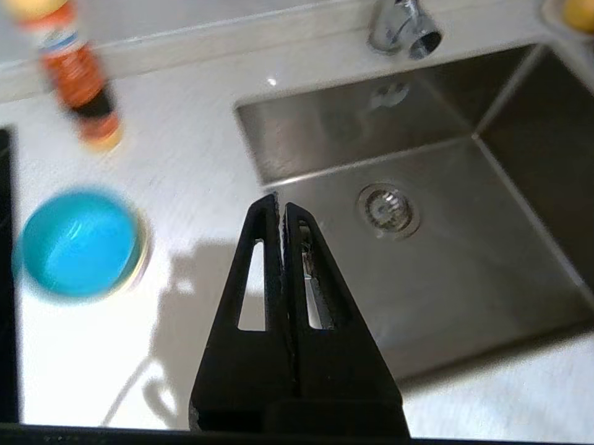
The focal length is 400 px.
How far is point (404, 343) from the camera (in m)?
0.64
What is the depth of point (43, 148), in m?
0.53
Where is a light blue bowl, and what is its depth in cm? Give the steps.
Position in the image: (78, 249)
Opposite edges: (30, 218), (133, 269)
Apparent size = sqrt((133 - 30)^2 + (269 - 218)^2) = 115 px
Physical size ≈ 11.8 cm
Depth = focal length * physical size / apparent size = 400 * 11.8 / 115 = 41.0 cm
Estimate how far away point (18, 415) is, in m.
0.38
